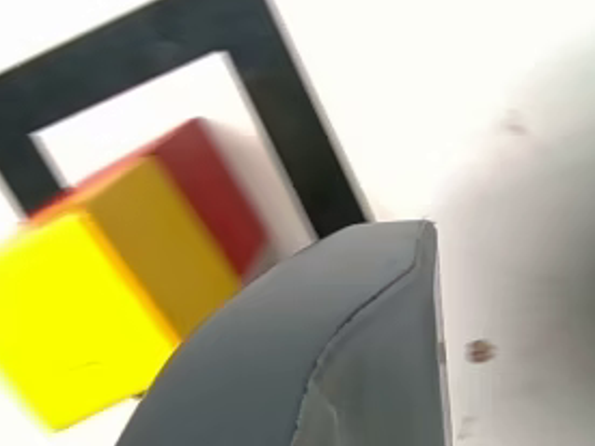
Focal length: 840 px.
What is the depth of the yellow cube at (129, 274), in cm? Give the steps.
Actual span ~ 5.5 cm
Opposite edges: (1, 370), (200, 222)
Apparent span = sqrt((200 - 1)**2 + (370 - 222)**2) = 248 px
Distance = focal length * actual span / apparent span = 840 * 5.5 / 248 = 18.6 cm
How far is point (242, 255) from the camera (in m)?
0.22
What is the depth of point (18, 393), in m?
0.18
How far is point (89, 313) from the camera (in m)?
0.17
